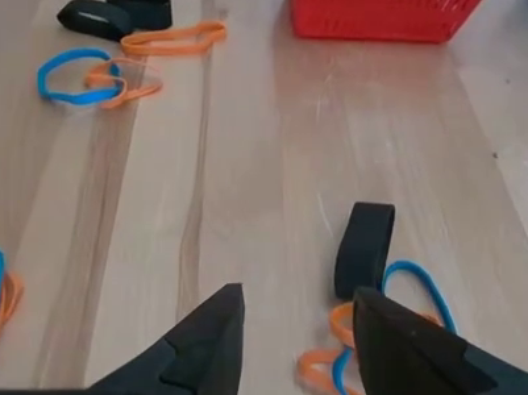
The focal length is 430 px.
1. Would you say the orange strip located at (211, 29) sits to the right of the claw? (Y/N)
N
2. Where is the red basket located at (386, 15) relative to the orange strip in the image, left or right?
right
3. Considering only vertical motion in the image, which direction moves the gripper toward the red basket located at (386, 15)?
up
